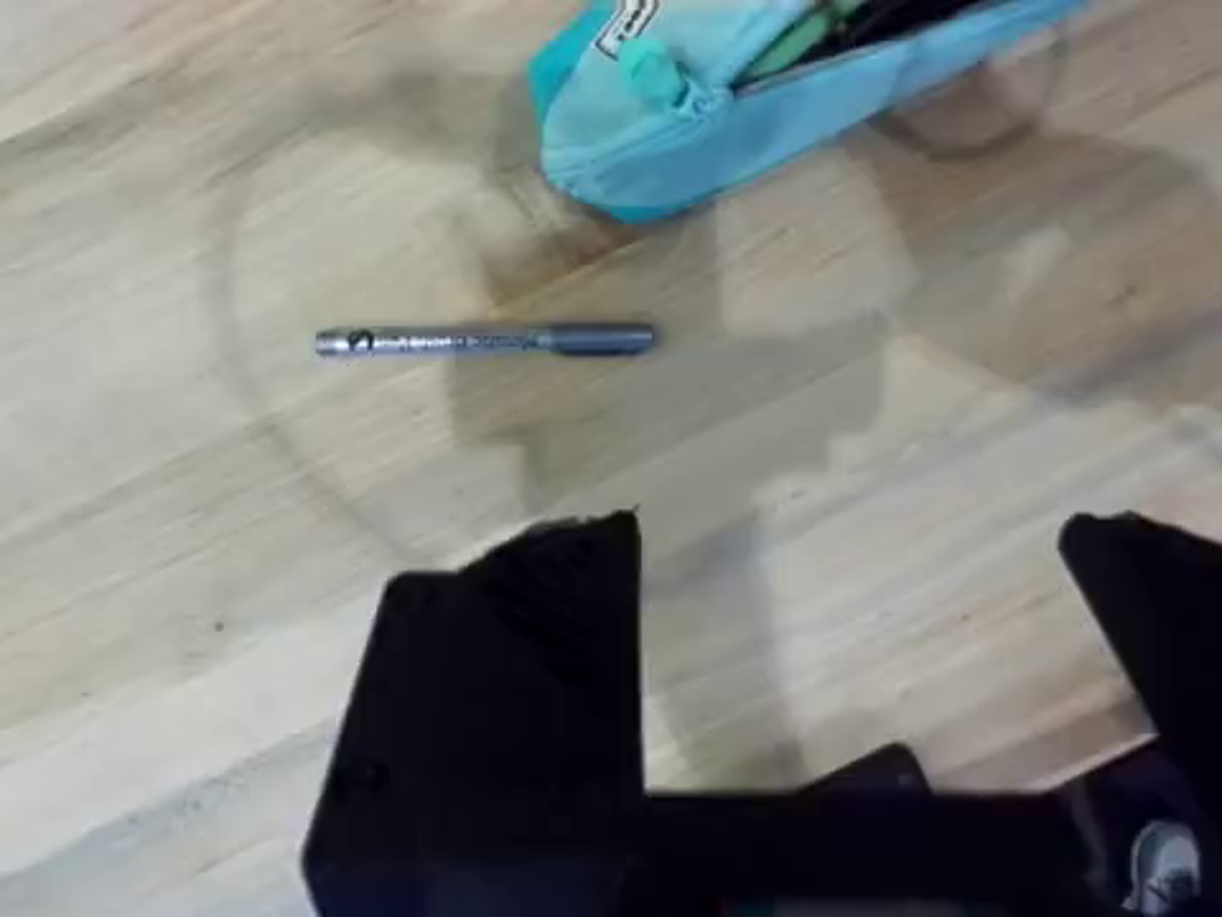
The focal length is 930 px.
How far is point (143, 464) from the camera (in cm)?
39.6
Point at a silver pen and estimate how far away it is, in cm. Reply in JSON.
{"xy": [484, 342], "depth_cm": 39.7}
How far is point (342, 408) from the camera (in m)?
0.40
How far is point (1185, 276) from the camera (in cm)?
43.9
